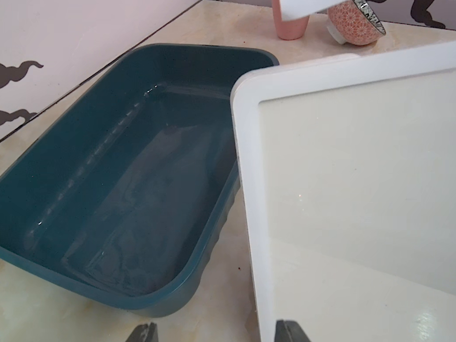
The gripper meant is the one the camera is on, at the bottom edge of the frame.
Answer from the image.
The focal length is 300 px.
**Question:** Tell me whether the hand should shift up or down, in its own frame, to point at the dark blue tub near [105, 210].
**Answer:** Move down.

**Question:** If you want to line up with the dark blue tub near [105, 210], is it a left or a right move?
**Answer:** Left, as far as I can tell.

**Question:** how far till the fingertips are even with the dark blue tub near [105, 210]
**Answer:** It's 240 mm.

